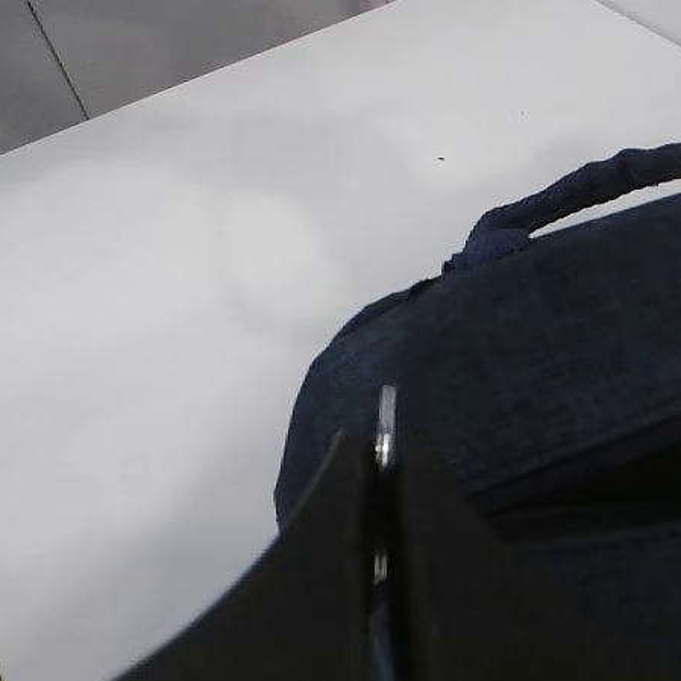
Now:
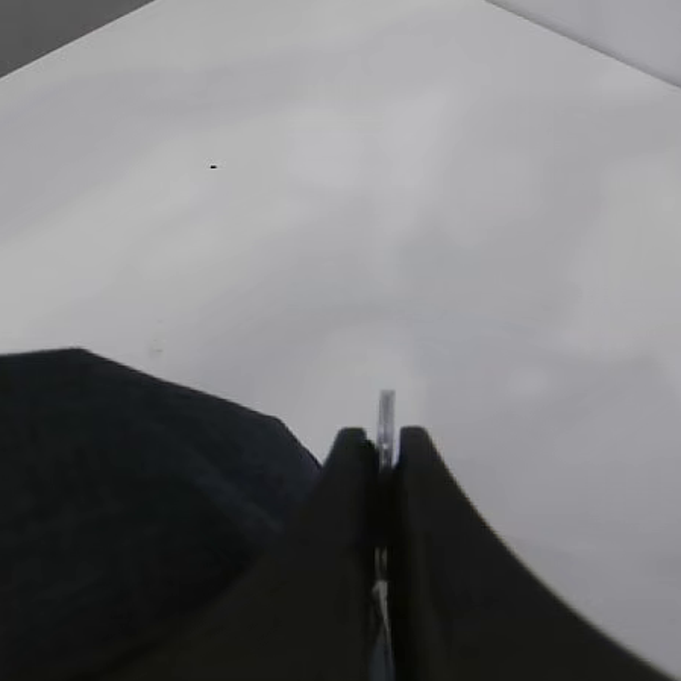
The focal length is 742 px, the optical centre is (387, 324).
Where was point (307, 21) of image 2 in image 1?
[518, 51]
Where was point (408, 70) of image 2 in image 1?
[614, 104]
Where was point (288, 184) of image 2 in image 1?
[512, 187]
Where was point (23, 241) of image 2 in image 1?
[283, 206]
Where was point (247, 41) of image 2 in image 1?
[465, 62]
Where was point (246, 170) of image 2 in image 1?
[473, 171]
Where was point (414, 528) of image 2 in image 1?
on the gripper
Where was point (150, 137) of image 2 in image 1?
[385, 134]
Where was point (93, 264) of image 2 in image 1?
[346, 232]
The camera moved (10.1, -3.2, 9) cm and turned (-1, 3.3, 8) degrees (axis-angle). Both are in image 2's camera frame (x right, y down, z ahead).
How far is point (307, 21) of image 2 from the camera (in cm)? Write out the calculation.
Match in image 1: (518, 51)
Lens distortion: small
With the camera's turn undone = (518, 51) rotated by (1, -3.3, -8) degrees = (435, 26)
Shift in x = 435 - 307 = 128 px
Pixels from centre = 435 - 387 = 48 px
Depth = (focal length * move right - pixels from centre * move ahead) / shift = (742 * 10.1 - 48 * 9) / 128 = (7494.2 - 432) / 128 = 7062.2 / 128 = 55.2 cm
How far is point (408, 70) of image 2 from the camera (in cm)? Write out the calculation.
Match in image 1: (614, 104)
Lens distortion: small
With the camera's turn undone = (614, 104) rotated by (1, -3.3, -8) degrees = (536, 67)
Shift in x = 536 - 408 = 128 px
Pixels from centre = 536 - 387 = 149 px
Depth = (focal length * move right - pixels from centre * move ahead) / shift = (742 * 10.1 - 149 * 9) / 128 = (7494.2 - 1341) / 128 = 6153.2 / 128 = 48.1 cm
